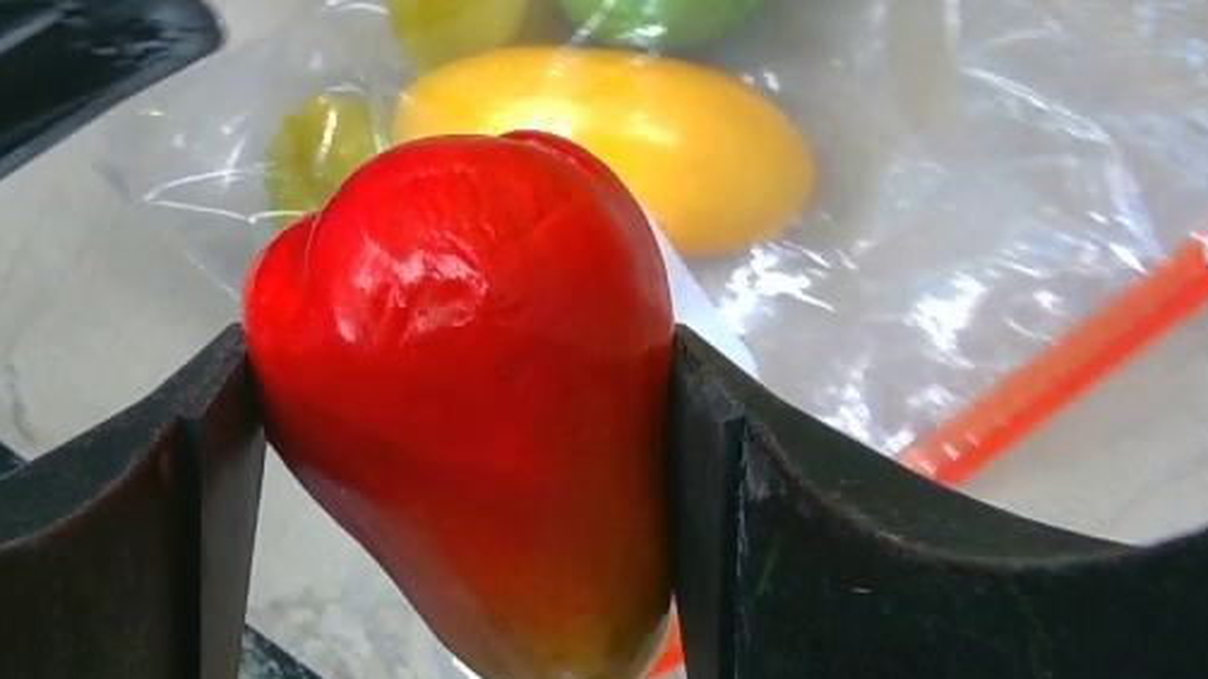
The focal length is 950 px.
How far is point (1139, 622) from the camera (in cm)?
4.6
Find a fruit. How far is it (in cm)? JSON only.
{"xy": [459, 332], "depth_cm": 11.2}
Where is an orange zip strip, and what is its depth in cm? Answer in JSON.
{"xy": [1180, 289], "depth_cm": 22.2}
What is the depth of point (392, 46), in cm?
35.4
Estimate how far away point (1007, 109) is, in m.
0.258
